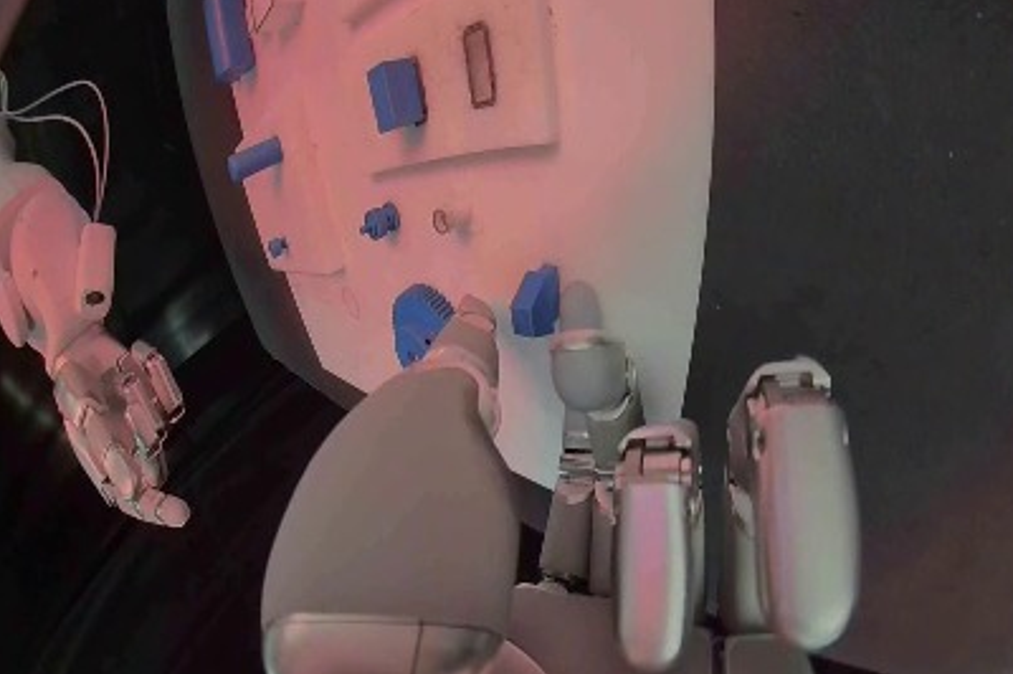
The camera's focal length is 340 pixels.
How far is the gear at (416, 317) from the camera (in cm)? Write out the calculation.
Actual size ≈ 4.1 cm
Opposite edges: (395, 347), (437, 290)
Apparent size = √((437 − 395)² + (347 − 290)²) = 71 px
Depth = focal length × actual size ÷ apparent size = 340 × 4.1 ÷ 71 = 19.6 cm
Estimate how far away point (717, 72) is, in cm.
7.6
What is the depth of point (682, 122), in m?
0.09
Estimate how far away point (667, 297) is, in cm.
12.0
